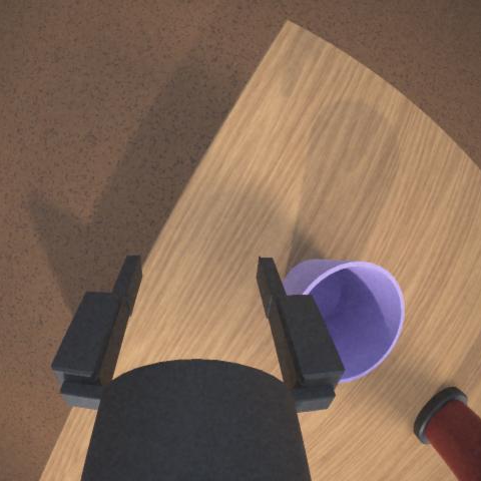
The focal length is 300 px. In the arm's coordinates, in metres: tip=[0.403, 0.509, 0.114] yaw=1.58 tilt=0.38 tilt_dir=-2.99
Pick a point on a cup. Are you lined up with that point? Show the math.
Cup: at (353, 309)
Where the gripper would land: (206, 245)
Offset right in the image ≈ 0.134 m
Offset up in the image ≈ -0.051 m
Image right, in the arm's axes = (cos(yaw), sin(yaw)) = (cos(1.58), sin(1.58)) = (-0.009, 1.000)
Image up, in the arm's axes = (-sin(yaw), cos(yaw)) = (-1.000, -0.009)
Move = offset right · image right + offset up · image up = 0.134 · (-0.009, 1.000) + (-0.051) · (-1.000, -0.009) = (0.050, 0.134) m
New position = tip + move = (0.403, 0.509) + (0.050, 0.134) = (0.453, 0.643) m
Distance to move = √(0.050² + 0.134²) = 0.143 m
Lined up (within 0.02 m)? 0.143 ≥ 0.02, so no
